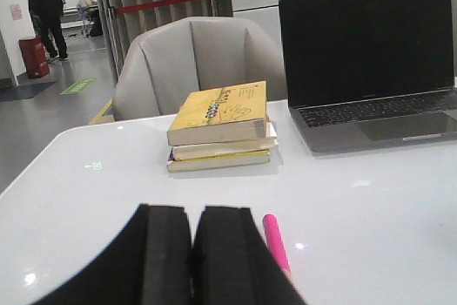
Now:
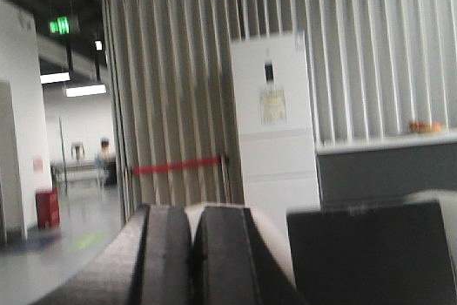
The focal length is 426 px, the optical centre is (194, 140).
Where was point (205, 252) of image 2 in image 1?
on the gripper
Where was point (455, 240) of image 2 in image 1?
[455, 31]
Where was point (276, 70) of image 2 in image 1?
out of view
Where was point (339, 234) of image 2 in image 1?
[335, 15]
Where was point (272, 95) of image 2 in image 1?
out of view
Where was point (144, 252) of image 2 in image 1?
on the gripper
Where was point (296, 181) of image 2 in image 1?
hidden
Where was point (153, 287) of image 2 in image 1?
on the gripper
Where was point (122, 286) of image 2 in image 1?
on the gripper
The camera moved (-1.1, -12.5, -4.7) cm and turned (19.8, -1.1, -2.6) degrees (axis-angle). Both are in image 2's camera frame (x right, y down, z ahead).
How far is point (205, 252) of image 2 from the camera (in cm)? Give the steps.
In image 1: it moves with the camera, so can't triangulate
Depth ≈ 9.1 cm
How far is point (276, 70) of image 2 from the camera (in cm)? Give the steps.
In image 1: out of view, so can't triangulate
Depth ≈ 329.0 cm
